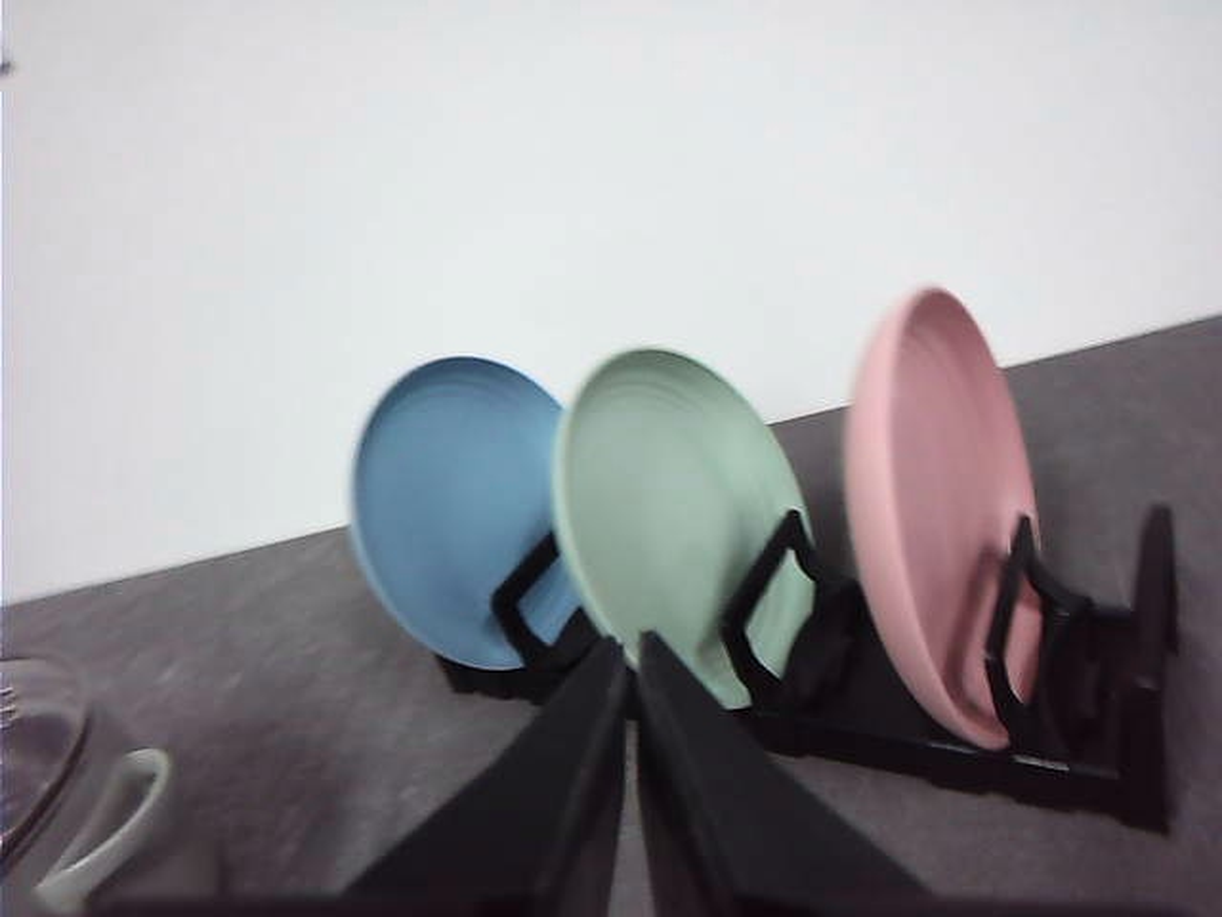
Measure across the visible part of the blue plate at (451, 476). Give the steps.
Physical span: about 18.7 cm
Edges: (422, 642), (480, 360)
Span in the image = sqrt((480 - 422)^2 + (642 - 360)^2) = 288 px
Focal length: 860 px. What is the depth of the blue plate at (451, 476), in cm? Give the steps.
Depth = focal length * physical span / span in the image = 860 * 18.7 / 288 = 55.8 cm
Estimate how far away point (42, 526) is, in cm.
91.8
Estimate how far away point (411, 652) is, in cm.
62.8
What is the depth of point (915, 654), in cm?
31.9
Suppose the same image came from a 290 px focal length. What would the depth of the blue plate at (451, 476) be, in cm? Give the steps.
Depth = focal length * physical span / span in the image = 290 * 18.7 / 288 = 18.8 cm
